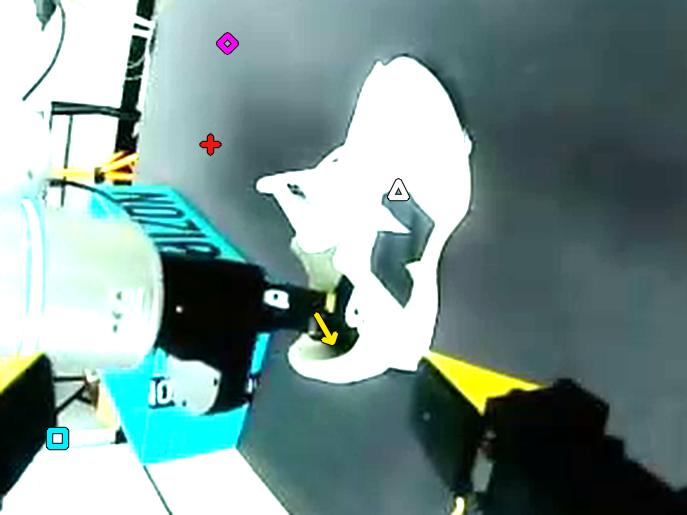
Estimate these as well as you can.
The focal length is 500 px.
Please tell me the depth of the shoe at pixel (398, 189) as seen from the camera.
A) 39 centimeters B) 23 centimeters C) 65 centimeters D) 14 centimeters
A
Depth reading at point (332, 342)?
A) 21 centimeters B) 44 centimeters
B
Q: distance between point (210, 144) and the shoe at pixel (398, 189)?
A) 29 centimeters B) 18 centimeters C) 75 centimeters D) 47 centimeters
D
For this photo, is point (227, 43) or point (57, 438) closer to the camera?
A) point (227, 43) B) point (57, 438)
A
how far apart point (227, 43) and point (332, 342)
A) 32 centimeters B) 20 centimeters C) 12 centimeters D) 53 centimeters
D
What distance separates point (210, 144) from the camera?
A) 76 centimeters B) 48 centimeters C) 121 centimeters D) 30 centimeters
A
